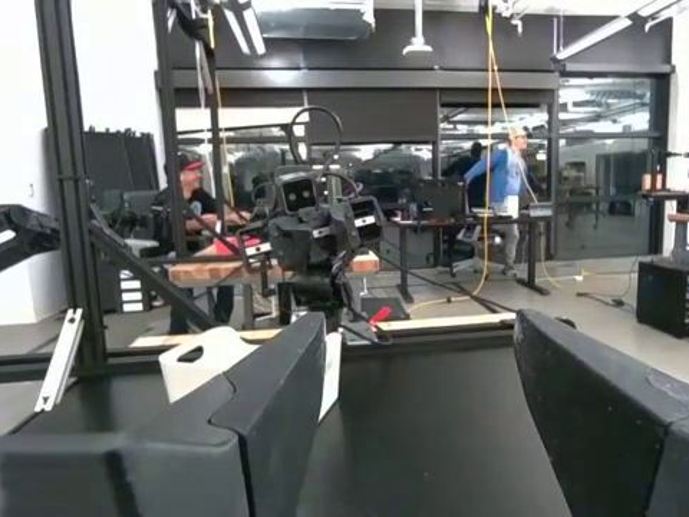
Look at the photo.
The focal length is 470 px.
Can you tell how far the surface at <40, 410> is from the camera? Maybe 0.550 metres.
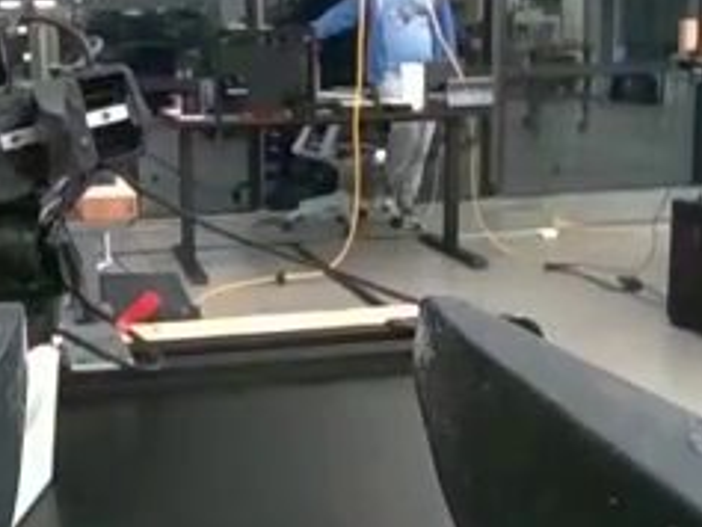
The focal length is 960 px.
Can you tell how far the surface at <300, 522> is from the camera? Maybe 0.501 metres.
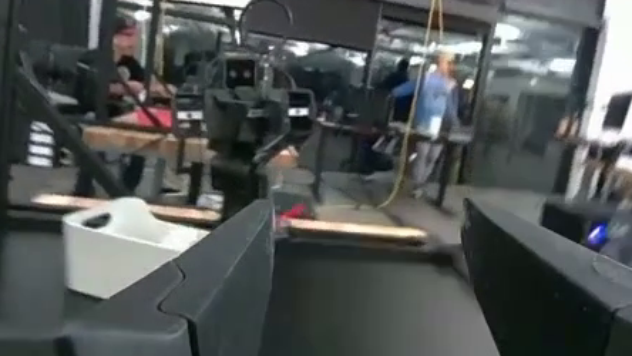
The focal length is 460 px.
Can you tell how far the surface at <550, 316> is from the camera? Maybe 0.072 metres.
